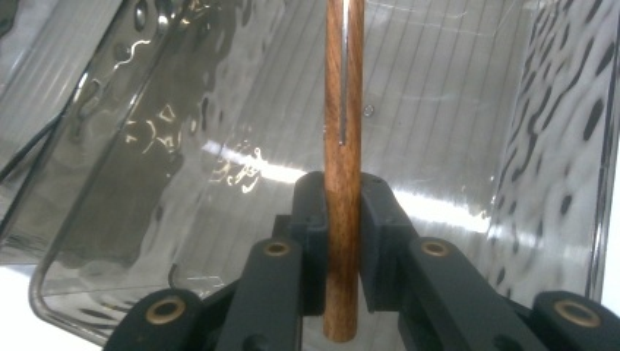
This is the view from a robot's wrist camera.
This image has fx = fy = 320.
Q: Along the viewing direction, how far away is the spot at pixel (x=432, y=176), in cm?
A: 16.9cm
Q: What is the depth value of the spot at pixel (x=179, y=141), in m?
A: 0.146m
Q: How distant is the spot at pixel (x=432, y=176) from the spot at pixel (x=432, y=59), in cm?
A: 7.2cm
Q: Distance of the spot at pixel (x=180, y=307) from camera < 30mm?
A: no
